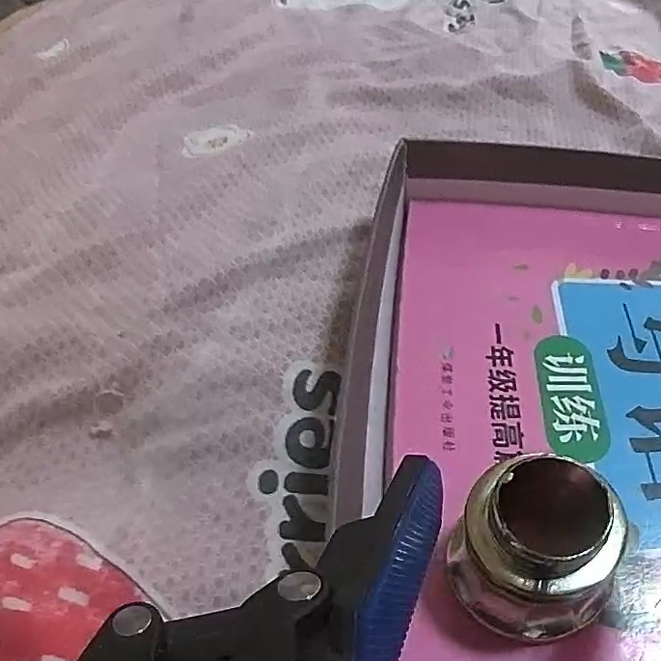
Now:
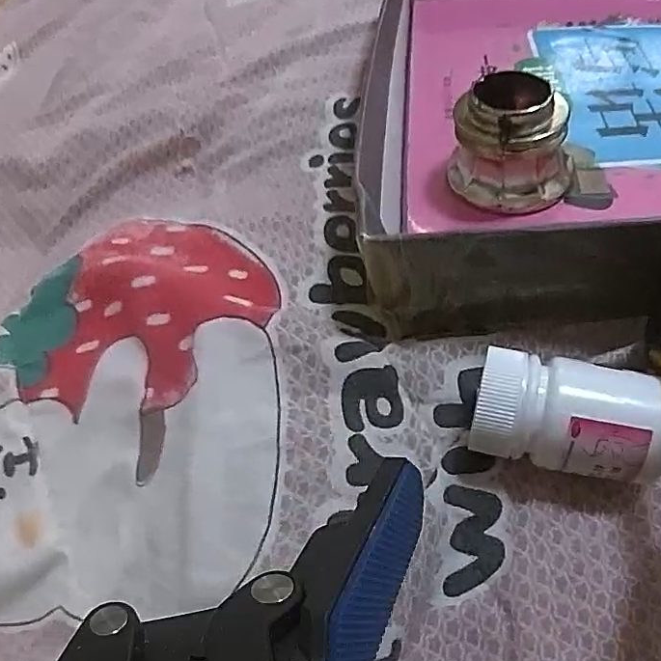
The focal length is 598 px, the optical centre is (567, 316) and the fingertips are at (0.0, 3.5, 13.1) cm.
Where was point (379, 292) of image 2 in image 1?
out of view
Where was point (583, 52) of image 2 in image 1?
[623, 332]
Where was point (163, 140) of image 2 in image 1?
[75, 386]
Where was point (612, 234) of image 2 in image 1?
out of view
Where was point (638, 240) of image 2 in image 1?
out of view
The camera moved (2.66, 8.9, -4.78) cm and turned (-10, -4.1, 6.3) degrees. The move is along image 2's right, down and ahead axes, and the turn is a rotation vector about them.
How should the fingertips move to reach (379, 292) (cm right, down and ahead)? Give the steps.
Match in image 1: out of view, so can't triangulate
Estimated depth ≈ 15.5 cm
Right of the camera = (x - centre x) · depth / focal length = (379 - 567) · 15.5 / 598 = -4.9 cm
Down from the camera = (y - centre y) · depth / focal length = (292 - 316) · 15.5 / 598 = -0.6 cm
From the fingertips = (right, down, depth) - fingertips = (-4.9, -0.6, 15.5) - (0.0, 3.5, 13.1) = (-4.9, -4.1, 2.4) cm
Between the fingers? no
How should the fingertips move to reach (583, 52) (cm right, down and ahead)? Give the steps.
Match in image 1: (623, 332)
Lens distortion: too large to triangulate
Estimated depth ≈ 26.1 cm
Right of the camera ≈ 0.8 cm
Down from the camera ≈ -12.4 cm
From the fingertips = (right, down, depth) - fingertips = (0.8, -12.4, 26.1) - (0.0, 3.5, 13.1) = (0.8, -15.9, 13.0) cm
Between the fingers? no
